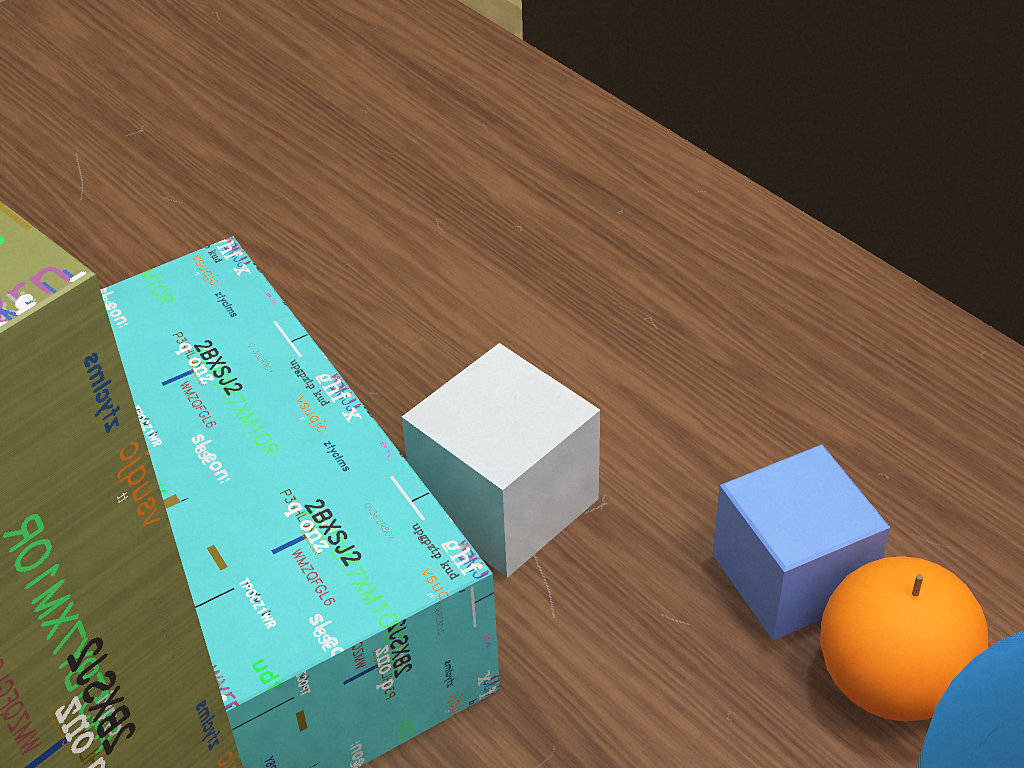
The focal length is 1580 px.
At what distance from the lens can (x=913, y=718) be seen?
0.570 m

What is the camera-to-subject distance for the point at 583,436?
2.063 ft

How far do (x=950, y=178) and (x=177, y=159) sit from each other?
1.639ft

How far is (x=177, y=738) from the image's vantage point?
45.0cm

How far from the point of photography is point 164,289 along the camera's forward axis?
0.654 metres

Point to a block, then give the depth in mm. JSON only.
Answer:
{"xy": [794, 537], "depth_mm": 593}

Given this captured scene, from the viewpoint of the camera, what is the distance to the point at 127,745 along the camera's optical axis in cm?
43.3

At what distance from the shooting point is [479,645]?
576mm

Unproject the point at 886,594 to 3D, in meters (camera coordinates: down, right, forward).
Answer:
(0.075, 0.134, 0.565)

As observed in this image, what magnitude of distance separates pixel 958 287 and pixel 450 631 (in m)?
0.625

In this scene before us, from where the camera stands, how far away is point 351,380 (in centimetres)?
72.1

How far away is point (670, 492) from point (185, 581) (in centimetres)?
29.7

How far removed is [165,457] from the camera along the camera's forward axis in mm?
591

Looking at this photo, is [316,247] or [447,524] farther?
[316,247]

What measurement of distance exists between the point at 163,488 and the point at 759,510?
0.735 ft

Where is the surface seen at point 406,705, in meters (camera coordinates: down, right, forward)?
(0.117, -0.038, 0.574)

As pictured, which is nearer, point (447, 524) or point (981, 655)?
point (981, 655)

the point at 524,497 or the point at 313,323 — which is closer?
the point at 524,497
